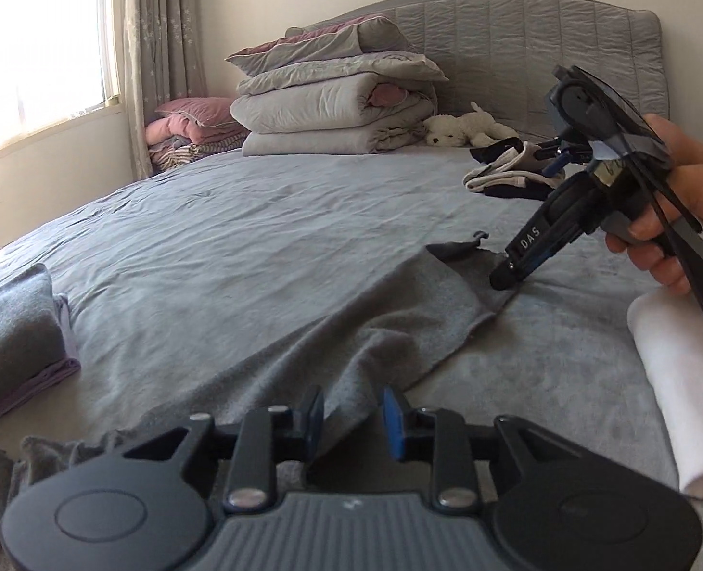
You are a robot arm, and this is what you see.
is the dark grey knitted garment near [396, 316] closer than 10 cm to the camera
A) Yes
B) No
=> B
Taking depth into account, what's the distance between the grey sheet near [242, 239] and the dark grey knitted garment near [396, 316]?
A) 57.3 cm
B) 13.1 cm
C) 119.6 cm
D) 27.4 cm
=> D
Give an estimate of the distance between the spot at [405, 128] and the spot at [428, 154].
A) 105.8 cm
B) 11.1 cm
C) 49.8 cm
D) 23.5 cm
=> D
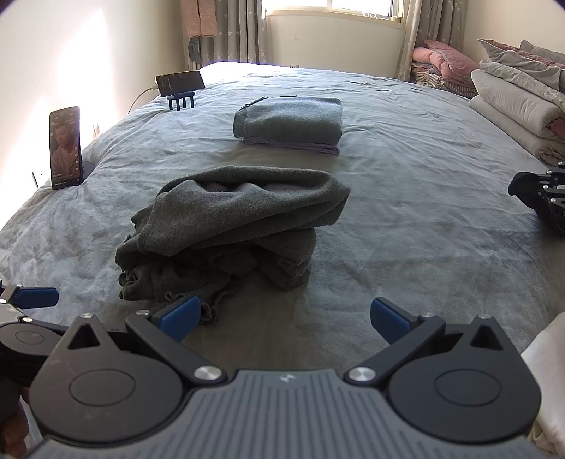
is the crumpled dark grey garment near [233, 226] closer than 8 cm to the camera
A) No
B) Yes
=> A
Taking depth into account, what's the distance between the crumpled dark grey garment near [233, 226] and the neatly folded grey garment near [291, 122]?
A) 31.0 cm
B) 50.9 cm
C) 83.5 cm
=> A
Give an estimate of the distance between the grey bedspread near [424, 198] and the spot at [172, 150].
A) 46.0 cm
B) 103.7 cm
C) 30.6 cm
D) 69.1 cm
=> A
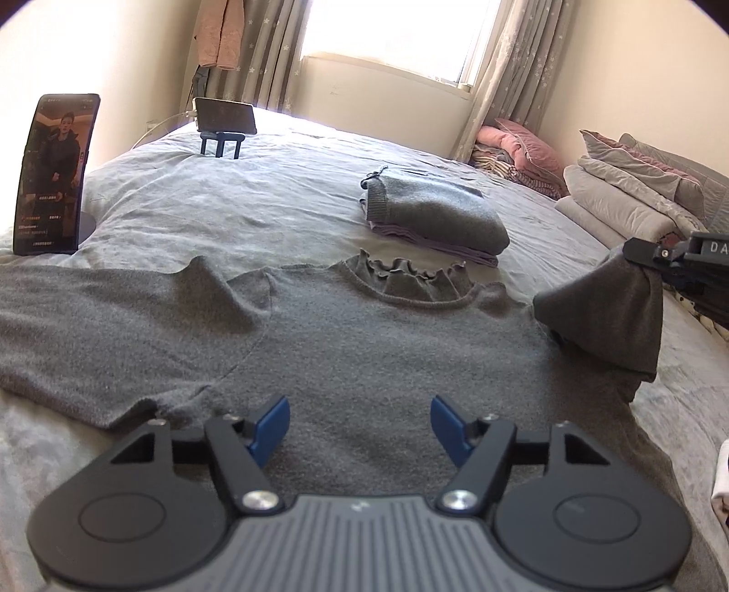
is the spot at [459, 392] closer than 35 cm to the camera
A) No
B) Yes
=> B
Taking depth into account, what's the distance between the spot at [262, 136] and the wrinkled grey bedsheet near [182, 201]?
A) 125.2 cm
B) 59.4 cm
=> B
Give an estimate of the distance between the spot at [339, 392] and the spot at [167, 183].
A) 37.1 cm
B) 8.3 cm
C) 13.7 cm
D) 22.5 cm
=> A
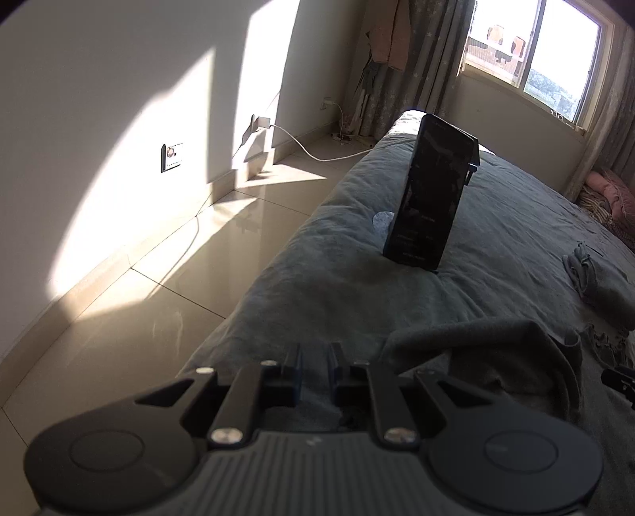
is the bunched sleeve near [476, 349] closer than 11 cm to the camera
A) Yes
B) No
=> B
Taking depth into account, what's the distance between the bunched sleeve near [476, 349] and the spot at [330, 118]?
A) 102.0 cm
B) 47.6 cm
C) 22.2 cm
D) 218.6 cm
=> D
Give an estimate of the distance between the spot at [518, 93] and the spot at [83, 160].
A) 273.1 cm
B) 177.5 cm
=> A
